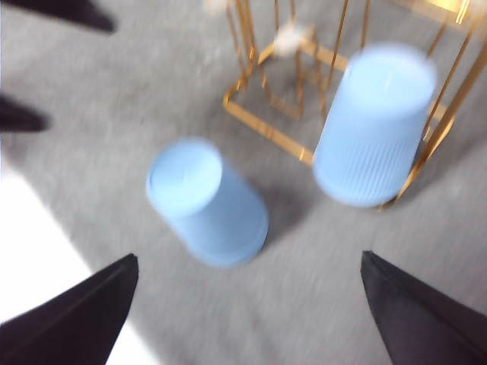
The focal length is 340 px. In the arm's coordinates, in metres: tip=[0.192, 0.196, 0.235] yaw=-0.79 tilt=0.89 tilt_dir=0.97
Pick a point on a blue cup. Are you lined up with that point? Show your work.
Blue cup: at (214, 211)
Where the gripper would land if lowered straight down: (300, 327)
Offset right in the picture ≈ -0.045 m
Offset up in the picture ≈ 0.063 m
Picture right, in the arm's axes = (cos(yaw), sin(yaw)) = (cos(-0.79), sin(-0.79)) = (0.704, -0.710)
Picture up, in the arm's axes = (-sin(yaw), cos(yaw)) = (0.710, 0.704)
Move = offset right × picture right + offset up × picture up = -0.045 × (0.704, -0.710) + 0.063 × (0.710, 0.704) = (0.013, 0.076) m
Goal = tip + move = (0.192, 0.196) + (0.013, 0.076) = (0.205, 0.272) m
Length of the move = √(0.013² + 0.076²) = 0.077 m
Lined up (within 0.02 m)? 0.077 ≥ 0.02, so no
